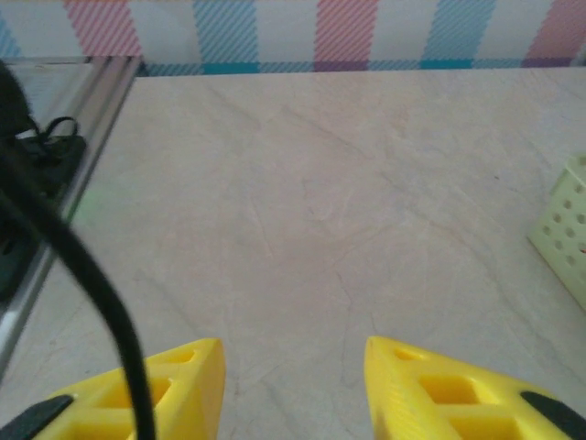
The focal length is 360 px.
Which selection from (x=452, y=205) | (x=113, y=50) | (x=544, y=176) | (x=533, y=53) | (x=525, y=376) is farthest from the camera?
(x=533, y=53)

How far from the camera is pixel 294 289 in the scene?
274mm

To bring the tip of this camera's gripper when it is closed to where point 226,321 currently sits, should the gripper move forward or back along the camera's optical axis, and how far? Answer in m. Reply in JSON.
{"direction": "forward", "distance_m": 0.163}

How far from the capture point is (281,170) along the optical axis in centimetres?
36.6

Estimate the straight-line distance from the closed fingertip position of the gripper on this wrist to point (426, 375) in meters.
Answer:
0.034

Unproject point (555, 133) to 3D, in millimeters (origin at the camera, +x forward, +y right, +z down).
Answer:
(416, 311, -102)

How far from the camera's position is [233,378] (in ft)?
0.749

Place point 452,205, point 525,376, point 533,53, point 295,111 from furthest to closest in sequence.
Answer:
point 533,53
point 295,111
point 452,205
point 525,376

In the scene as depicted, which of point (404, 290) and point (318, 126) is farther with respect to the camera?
point (318, 126)

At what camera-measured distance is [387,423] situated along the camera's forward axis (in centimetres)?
7.4

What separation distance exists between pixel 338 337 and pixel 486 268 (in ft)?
0.453

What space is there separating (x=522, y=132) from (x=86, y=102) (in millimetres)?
528

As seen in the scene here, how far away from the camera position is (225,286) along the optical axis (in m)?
0.275

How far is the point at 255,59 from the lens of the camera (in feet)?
1.813

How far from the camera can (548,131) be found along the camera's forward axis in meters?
0.418

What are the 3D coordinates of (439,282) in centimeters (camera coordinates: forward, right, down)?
(27.9, 11.7, 4.8)

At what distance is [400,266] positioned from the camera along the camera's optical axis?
288mm

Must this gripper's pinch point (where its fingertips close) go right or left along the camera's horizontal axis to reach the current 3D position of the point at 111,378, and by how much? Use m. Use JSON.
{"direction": "left", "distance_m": 0.037}

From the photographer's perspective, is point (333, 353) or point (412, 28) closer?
point (333, 353)

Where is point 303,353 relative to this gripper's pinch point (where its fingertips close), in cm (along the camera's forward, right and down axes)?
(14.8, 0.8, 5.3)

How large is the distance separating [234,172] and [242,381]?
20.3cm

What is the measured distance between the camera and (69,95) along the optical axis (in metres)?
0.456

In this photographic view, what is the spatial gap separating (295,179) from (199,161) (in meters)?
0.102

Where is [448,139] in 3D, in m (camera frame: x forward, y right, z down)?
(0.405, 0.180, -0.092)

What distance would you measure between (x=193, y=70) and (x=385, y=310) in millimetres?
475

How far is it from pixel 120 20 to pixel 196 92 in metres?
0.163

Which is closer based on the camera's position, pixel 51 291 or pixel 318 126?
pixel 51 291
